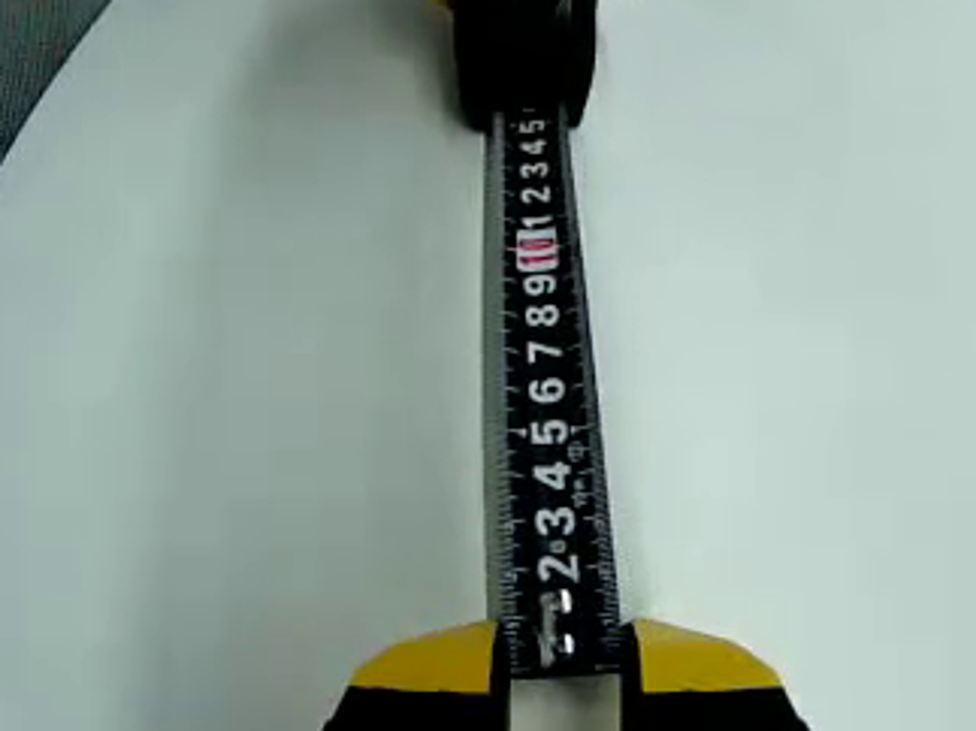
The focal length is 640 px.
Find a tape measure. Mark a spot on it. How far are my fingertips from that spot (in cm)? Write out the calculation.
Where the fingertips would meet: pixel (589, 618), depth ≈ 12.5 cm
Tape measure: pixel (554, 578), depth ≈ 12.1 cm
Ahead = object depth - fingertip depth = 12.1 - 12.5 = -0.4 cm
Right of the fingertips ≈ -0.7 cm
Down from the fingertips ≈ -1.1 cm
Distance = √(ahead² + right² + down²) = √((-0.4)² + (-0.7)² + (-1.1)²) = 1.4 cm
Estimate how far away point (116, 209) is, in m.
0.191
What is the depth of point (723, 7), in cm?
25.1
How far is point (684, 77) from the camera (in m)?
0.221
